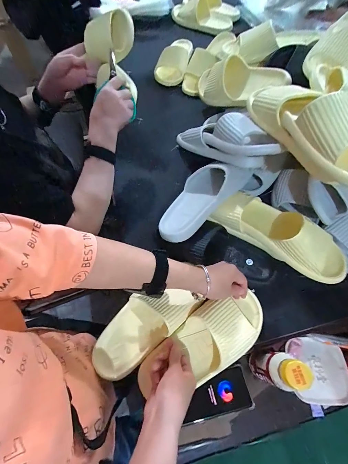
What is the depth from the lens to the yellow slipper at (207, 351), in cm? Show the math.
Edge pixels: (141, 392), (260, 303)
True span across the line of sight ≈ 25.8 cm
Span in the image = sqrt((260 - 141)^2 + (392 - 303)^2) = 149 px
Focal length ≈ 230 px
Depth = focal length * true span / span in the image = 230 * 25.8 / 149 = 39.8 cm
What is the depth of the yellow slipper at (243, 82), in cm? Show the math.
Edge pixels: (208, 105), (283, 69)
True span across the line of sight ≈ 21.9 cm
Span in the image = sqrt((283 - 208)^2 + (105 - 69)^2) = 83 px
Depth = focal length * true span / span in the image = 230 * 21.9 / 83 = 60.7 cm
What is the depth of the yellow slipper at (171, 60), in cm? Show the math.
Edge pixels: (182, 38), (165, 86)
True span across the line of sight ≈ 17.8 cm
Span in the image = sqrt((182 - 165)^2 + (86 - 38)^2) = 51 px
Depth = focal length * true span / span in the image = 230 * 17.8 / 51 = 80.3 cm
